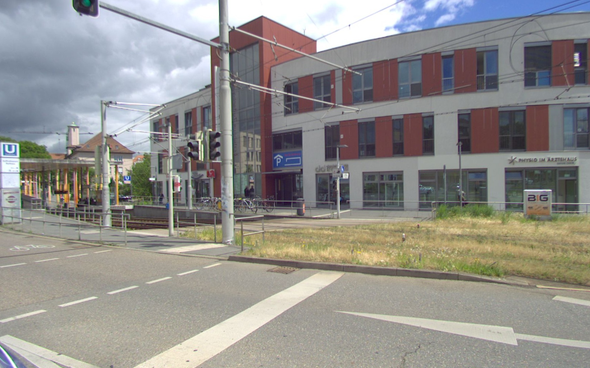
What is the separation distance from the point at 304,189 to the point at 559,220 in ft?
57.6

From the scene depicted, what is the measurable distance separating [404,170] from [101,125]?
18.9m

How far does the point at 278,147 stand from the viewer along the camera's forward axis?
3189cm

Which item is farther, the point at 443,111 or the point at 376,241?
the point at 443,111

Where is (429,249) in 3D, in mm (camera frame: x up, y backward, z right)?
(-1670, -9294, 3513)

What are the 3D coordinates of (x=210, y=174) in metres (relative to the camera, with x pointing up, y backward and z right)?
(0.90, -35.78, -8.42)

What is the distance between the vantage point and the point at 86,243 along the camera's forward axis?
37.6ft

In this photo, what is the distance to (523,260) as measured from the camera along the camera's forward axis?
24.7 feet

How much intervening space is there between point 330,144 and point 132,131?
14.8 metres

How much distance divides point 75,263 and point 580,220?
63.5 feet

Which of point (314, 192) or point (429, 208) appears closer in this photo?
point (429, 208)

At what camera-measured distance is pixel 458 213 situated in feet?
60.5

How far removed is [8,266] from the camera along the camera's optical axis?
25.7ft

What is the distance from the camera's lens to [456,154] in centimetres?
2408

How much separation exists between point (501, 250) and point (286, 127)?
23860 millimetres

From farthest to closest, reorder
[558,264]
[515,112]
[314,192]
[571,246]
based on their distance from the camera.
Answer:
[314,192]
[515,112]
[571,246]
[558,264]

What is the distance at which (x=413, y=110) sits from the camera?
2511 centimetres

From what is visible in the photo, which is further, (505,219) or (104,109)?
(104,109)

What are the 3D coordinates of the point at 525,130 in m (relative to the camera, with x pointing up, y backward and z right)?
(3.37, -23.09, 14.91)

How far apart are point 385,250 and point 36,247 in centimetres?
1046

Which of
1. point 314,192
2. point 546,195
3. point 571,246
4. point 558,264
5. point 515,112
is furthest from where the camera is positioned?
point 314,192

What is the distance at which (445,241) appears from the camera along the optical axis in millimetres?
9917

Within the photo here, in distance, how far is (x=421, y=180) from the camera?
82.2ft
